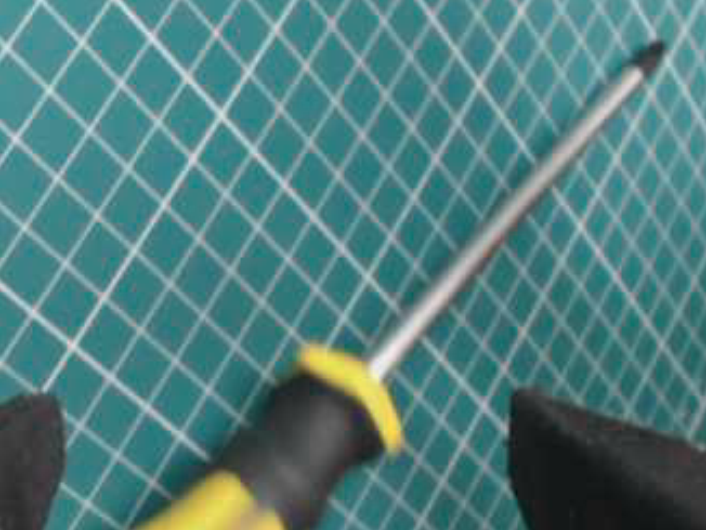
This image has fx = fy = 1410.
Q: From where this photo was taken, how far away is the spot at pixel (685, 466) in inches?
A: 4.6 in.
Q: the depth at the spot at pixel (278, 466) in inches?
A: 9.2 in.
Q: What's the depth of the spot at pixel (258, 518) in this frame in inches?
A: 9.0 in.
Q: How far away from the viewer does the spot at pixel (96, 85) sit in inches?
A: 8.8 in.
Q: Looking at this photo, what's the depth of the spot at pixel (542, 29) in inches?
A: 12.0 in.
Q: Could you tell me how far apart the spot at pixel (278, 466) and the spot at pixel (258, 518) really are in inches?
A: 0.4 in.
